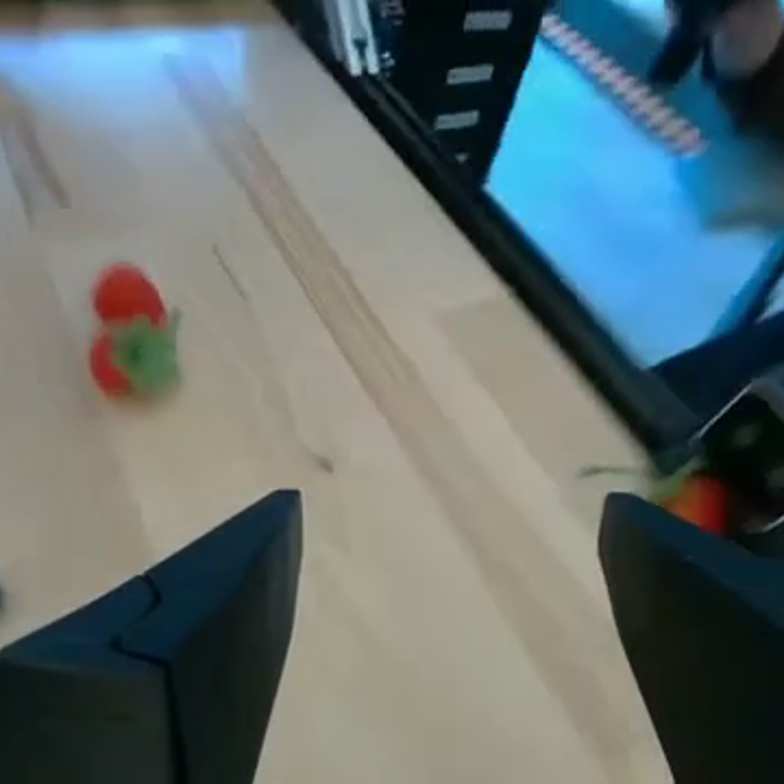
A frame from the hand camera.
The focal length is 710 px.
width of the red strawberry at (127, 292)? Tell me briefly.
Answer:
The red strawberry at (127, 292): about 2.3 cm.
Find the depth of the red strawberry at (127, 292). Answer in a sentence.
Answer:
The depth is 25.8 cm.
